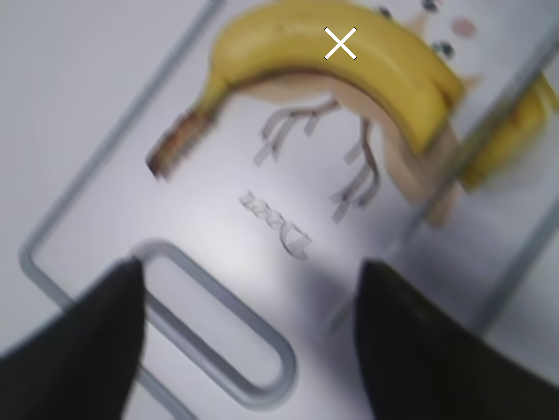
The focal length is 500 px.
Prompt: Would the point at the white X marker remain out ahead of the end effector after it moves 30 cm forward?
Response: no

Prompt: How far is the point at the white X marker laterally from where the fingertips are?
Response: 4.7 cm right

